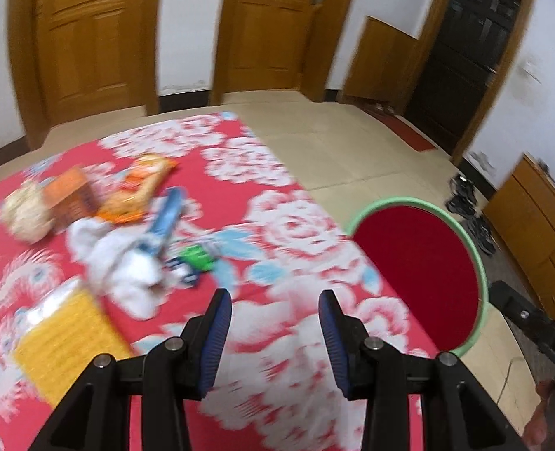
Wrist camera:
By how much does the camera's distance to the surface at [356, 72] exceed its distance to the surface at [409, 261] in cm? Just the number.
142.3
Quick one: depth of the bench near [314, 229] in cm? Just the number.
24.9
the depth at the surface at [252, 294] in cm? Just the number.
19.3
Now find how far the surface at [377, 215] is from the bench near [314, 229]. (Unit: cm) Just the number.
15.2
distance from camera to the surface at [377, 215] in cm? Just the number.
35.3
